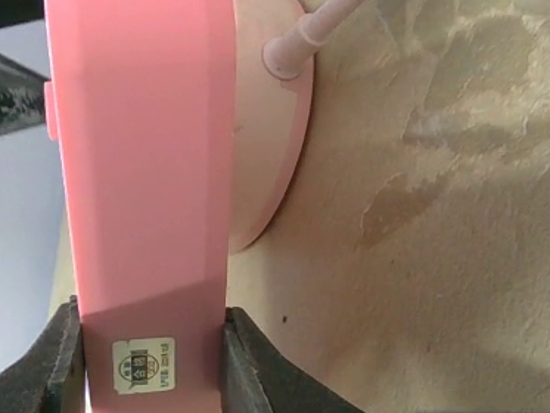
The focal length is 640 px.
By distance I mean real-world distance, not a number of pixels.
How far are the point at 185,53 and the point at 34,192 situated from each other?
0.594 m

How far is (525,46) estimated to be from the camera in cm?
13.9

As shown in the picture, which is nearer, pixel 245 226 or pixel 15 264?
pixel 245 226

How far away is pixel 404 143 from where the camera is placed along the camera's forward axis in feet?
0.551

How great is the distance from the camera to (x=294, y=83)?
0.691 feet

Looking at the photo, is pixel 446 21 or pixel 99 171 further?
pixel 446 21

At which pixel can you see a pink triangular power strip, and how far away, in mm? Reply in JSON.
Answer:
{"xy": [142, 151], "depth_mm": 107}

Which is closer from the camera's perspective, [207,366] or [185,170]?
[185,170]

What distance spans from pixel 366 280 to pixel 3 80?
0.122 meters

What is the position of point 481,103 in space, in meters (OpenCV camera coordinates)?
(0.043, -0.022, 0.147)

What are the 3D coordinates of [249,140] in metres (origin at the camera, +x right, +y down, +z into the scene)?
(-0.009, -0.021, 0.207)

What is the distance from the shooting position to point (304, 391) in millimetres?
95

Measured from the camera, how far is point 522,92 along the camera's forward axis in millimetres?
138

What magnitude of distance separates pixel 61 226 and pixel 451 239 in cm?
57.1

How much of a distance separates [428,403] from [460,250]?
3.4 centimetres

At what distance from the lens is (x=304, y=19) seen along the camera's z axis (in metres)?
0.199

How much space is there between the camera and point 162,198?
11.2 cm

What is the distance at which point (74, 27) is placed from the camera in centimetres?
9.8
